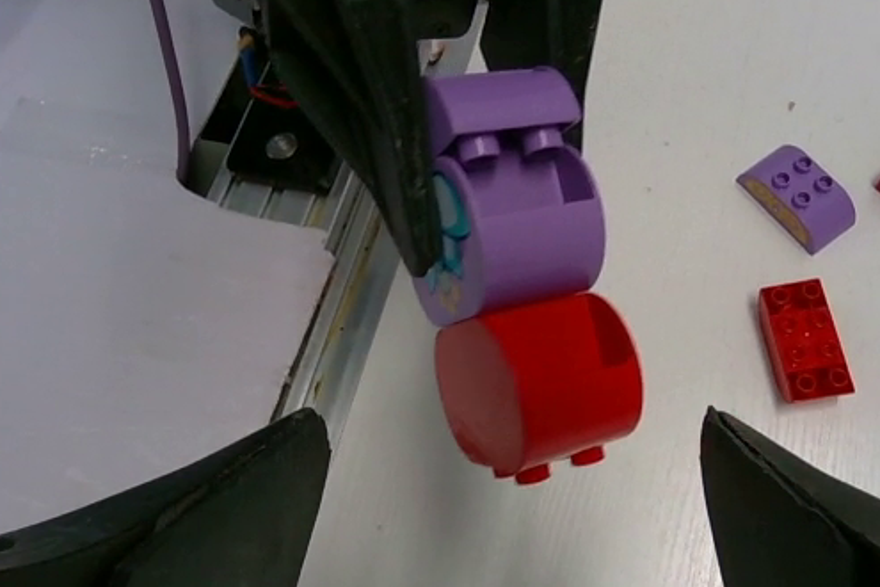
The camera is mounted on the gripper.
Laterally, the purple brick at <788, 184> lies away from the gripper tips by 139 mm right.
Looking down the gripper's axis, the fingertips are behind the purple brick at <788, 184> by 230 mm.
